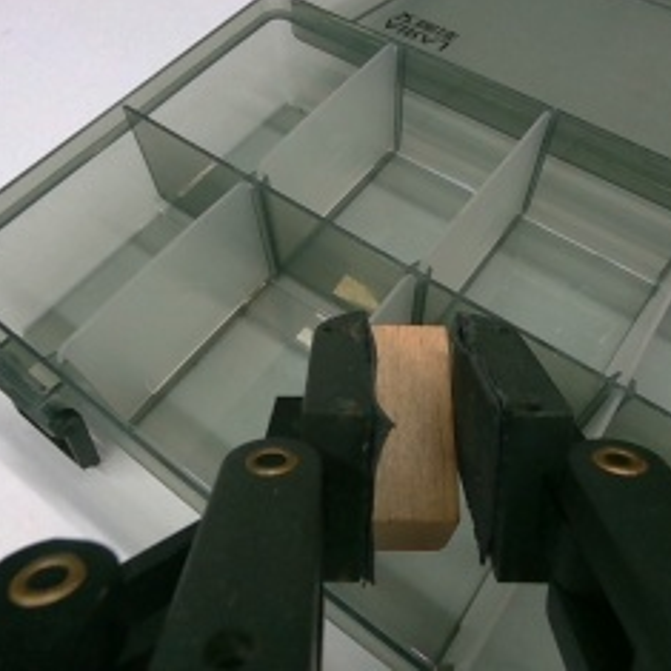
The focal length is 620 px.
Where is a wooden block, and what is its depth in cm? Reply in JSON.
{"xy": [415, 512], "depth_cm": 8.9}
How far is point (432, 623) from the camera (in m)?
0.139
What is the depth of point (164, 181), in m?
0.186
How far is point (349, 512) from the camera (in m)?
0.077
